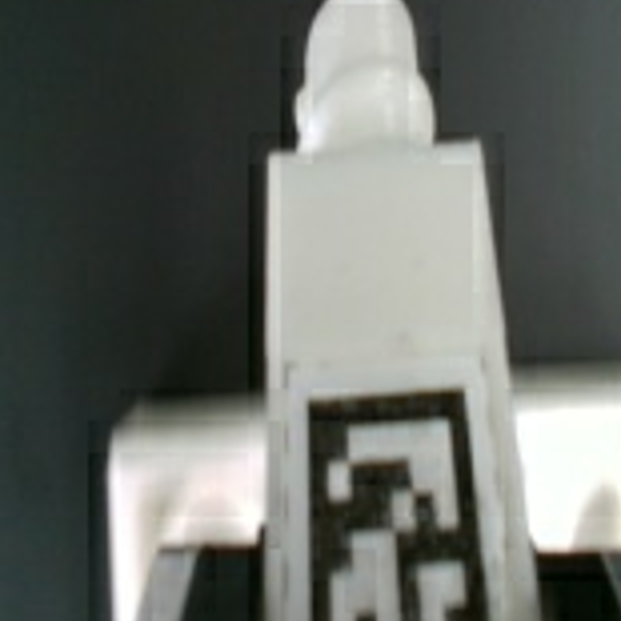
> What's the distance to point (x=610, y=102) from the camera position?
19.9 centimetres
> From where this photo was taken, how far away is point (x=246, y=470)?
19.4 centimetres
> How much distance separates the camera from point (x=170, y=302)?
19.8 centimetres
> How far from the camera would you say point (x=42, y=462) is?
19.9 centimetres
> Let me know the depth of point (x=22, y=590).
20.0 centimetres
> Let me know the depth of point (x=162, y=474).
19.3 centimetres
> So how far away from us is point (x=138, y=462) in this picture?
19.3 centimetres
